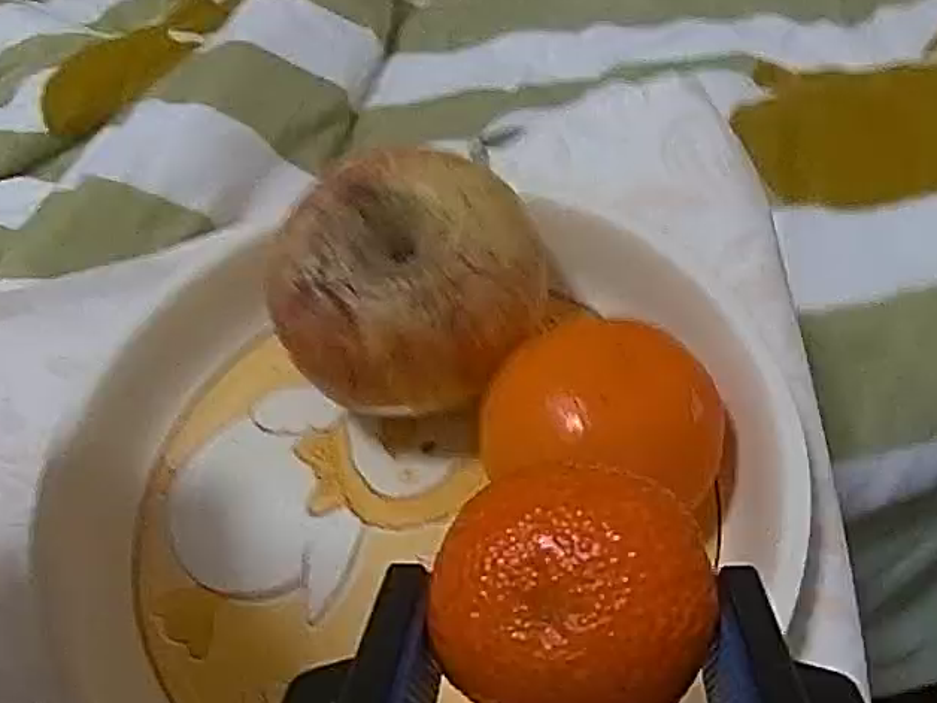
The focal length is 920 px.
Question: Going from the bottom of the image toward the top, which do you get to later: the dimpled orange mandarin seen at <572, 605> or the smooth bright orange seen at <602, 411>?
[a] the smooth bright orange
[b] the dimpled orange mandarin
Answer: a

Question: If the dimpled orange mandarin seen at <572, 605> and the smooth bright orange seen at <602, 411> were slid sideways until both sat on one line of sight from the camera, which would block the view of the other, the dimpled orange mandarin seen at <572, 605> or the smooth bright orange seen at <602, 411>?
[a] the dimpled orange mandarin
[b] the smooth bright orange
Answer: a

